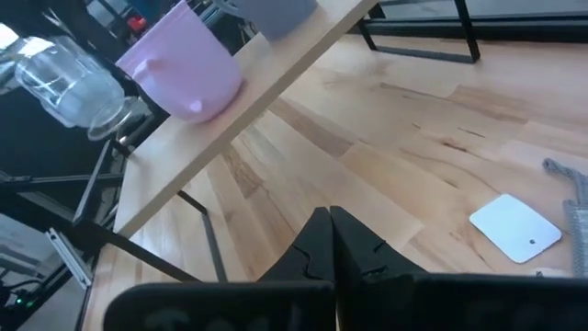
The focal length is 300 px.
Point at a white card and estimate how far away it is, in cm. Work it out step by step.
Position in the image: (515, 228)
Edges: (496, 247), (532, 208)
Span in the image = sqrt((532 - 496)^2 + (247 - 208)^2) = 53 px
Actual span: about 3.8 cm
Distance from the camera = focal length * actual span / span in the image = 300 * 3.8 / 53 = 21.5 cm
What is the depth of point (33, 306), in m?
0.685
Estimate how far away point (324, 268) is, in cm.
6.3
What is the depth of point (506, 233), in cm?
21.6
